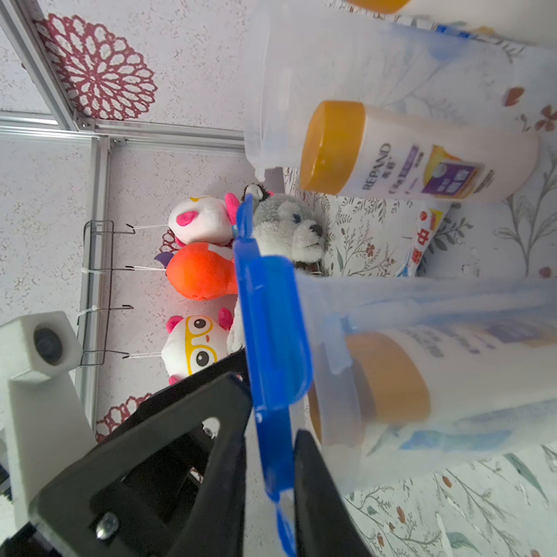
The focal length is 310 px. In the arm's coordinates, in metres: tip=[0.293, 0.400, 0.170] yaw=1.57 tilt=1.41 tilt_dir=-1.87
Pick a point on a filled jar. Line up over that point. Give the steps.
Filled jar: pixel (478, 367)
Where the gripper would land: (510, 421)
Offset right in the image ≈ -0.003 m
Offset up in the image ≈ 0.018 m
Image right, in the arm's axes = (cos(yaw), sin(yaw)) = (cos(1.57), sin(1.57)) = (0.001, 1.000)
Image up, in the arm's axes = (-sin(yaw), cos(yaw)) = (-1.000, 0.001)
Move = offset right × image right + offset up × image up = -0.003 × (0.001, 1.000) + 0.018 × (-1.000, 0.001) = (-0.018, -0.003) m
Goal = tip + move = (0.293, 0.400) + (-0.018, -0.003) = (0.275, 0.397) m
Distance to move = √((-0.018)² + (-0.003)²) = 0.018 m
Lined up before moving (within 0.02 m)? 0.018 < 0.02, so yes
